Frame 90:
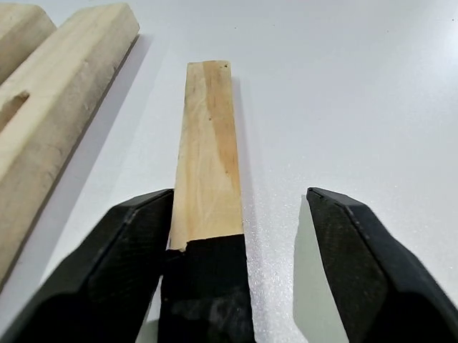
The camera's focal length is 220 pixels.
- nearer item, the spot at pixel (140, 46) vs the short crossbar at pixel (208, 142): the short crossbar at pixel (208, 142)
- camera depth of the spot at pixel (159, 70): 17.0 cm
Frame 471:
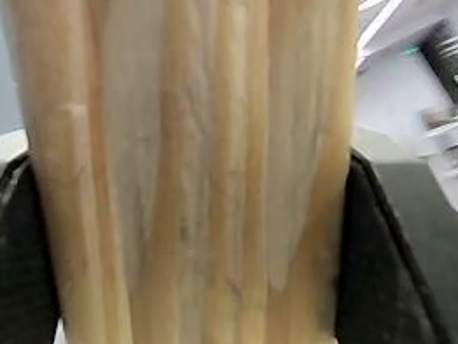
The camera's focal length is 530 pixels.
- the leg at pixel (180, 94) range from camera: 6.8 cm
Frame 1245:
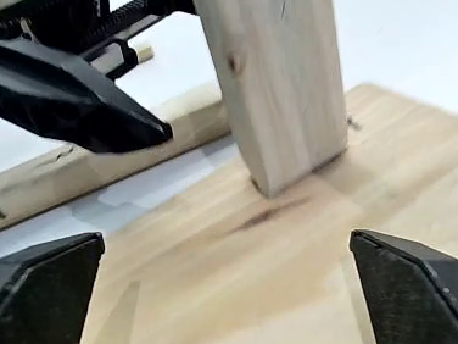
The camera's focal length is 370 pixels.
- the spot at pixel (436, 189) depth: 12.3 cm
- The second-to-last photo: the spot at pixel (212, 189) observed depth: 7.3 cm
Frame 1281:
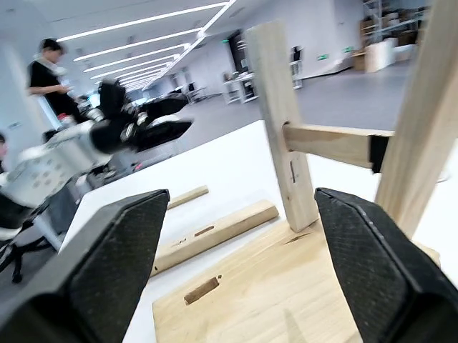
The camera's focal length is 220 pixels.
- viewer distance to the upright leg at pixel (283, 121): 22.2 cm
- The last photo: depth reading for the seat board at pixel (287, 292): 19.2 cm
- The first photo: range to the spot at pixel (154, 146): 13.2 cm
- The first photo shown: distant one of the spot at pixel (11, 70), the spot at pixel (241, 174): the spot at pixel (11, 70)
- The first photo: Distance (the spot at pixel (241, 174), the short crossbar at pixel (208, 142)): 2.7 cm
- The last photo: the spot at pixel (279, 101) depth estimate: 21.8 cm
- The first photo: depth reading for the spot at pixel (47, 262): 9.8 cm
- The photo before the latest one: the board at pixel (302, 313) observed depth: 10.0 cm
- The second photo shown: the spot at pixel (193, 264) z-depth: 7.8 cm
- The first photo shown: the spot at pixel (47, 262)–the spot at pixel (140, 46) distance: 17.9 cm
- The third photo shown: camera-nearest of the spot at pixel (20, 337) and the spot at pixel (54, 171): the spot at pixel (20, 337)
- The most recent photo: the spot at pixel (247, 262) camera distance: 23.9 cm
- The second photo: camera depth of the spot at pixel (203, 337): 8.3 cm
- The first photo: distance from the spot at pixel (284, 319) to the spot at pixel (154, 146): 11.2 cm
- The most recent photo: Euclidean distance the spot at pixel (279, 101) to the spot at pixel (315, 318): 19.4 cm
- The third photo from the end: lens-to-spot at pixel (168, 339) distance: 8.3 cm
